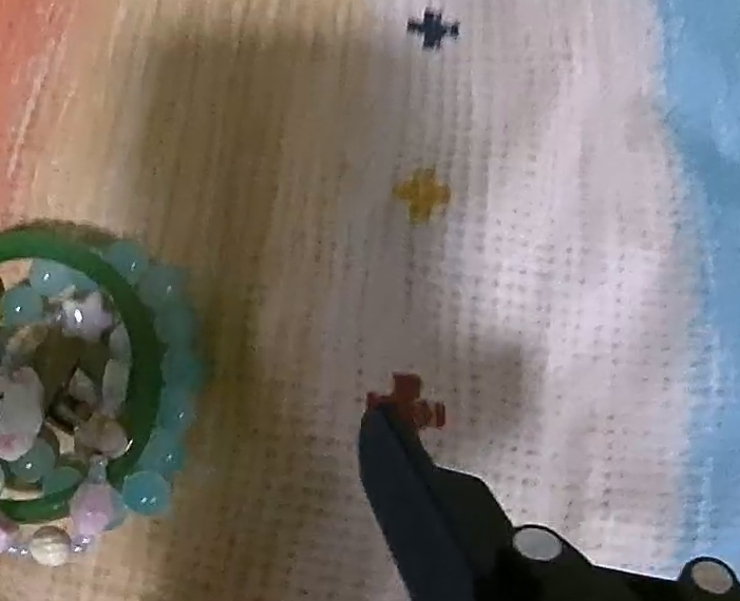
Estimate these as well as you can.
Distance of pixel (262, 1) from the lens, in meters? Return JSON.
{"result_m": 0.186}
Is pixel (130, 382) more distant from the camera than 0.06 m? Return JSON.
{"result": true}
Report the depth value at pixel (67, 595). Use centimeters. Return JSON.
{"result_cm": 13.8}
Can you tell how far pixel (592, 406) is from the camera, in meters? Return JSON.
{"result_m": 0.162}
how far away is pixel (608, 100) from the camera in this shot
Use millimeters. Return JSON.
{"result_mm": 185}
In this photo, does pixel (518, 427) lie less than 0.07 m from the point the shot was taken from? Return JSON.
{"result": false}
